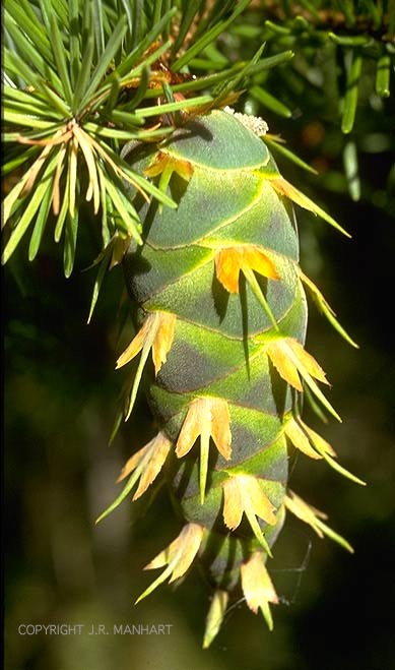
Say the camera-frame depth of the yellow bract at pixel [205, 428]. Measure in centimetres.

Around 16 centimetres.

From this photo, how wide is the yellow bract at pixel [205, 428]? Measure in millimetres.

About 7 millimetres across.

